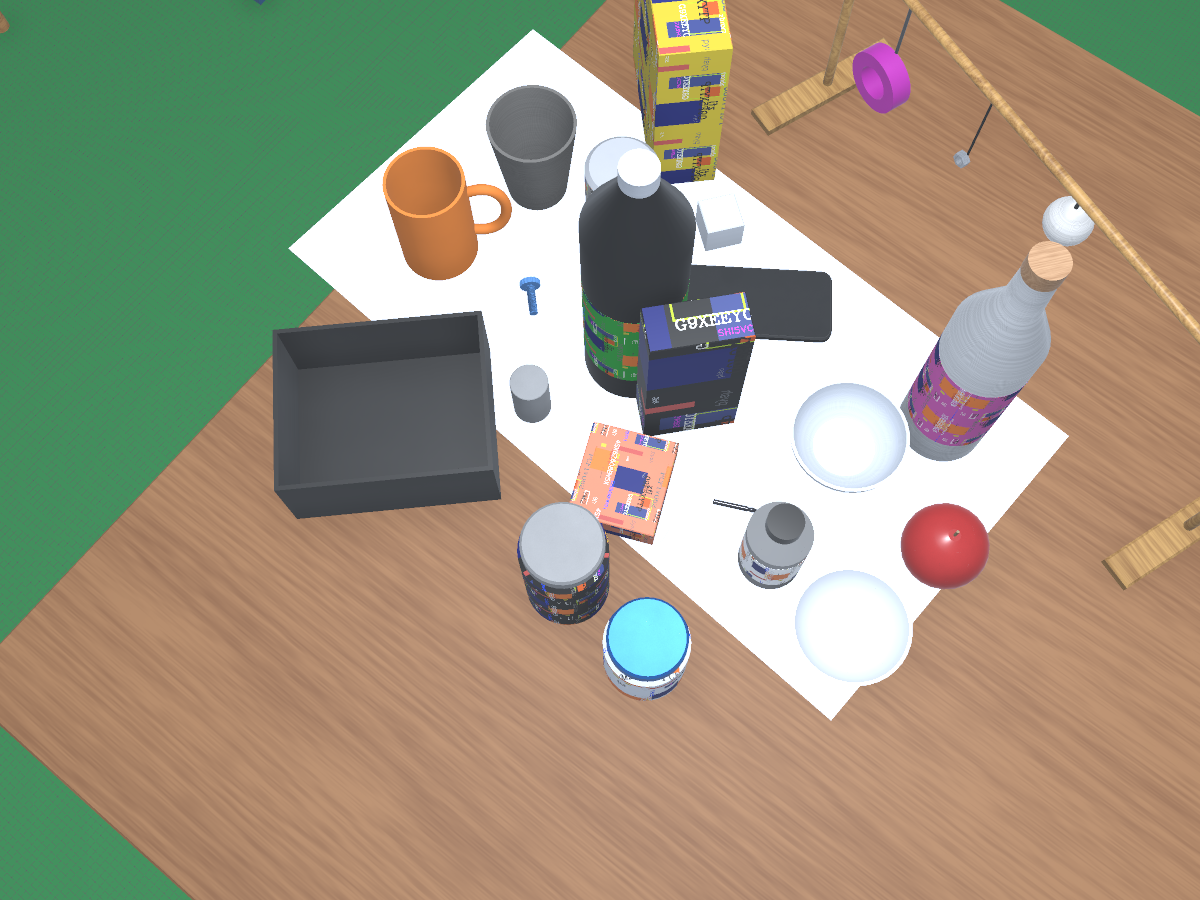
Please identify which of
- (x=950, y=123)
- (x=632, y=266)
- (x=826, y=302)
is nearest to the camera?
(x=632, y=266)

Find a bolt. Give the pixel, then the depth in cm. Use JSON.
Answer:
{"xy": [530, 288], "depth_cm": 116.2}

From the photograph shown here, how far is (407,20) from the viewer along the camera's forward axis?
2.228 metres

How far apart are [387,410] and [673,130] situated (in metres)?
0.361

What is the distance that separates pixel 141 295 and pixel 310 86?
18.62 inches

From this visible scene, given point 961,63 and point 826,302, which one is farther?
point 826,302

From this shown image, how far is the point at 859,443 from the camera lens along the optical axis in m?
1.117

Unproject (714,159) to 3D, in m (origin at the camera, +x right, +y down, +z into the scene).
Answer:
(0.108, -0.274, 1.180)

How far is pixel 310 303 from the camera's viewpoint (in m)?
2.039

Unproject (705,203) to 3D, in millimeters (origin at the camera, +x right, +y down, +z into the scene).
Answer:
(98, -230, 1166)

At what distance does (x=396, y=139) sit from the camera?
7.034 feet

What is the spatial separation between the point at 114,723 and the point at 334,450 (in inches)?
11.52

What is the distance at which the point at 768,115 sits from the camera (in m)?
1.226

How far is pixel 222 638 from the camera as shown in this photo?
1066mm

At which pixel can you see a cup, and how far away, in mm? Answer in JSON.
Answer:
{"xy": [533, 136], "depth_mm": 1190}

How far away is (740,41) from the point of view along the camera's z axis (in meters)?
1.270

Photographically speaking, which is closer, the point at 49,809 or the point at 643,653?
the point at 643,653

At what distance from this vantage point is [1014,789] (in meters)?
1.019

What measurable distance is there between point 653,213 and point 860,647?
1.365ft
